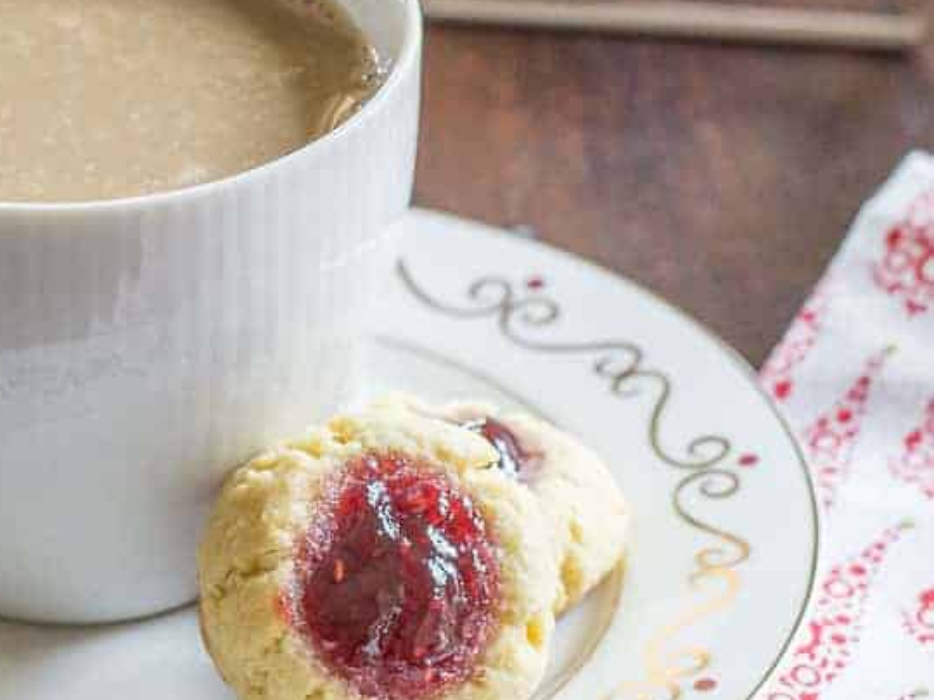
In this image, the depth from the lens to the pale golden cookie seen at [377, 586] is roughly 0.483 meters.
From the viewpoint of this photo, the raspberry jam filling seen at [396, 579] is 0.483 meters away.
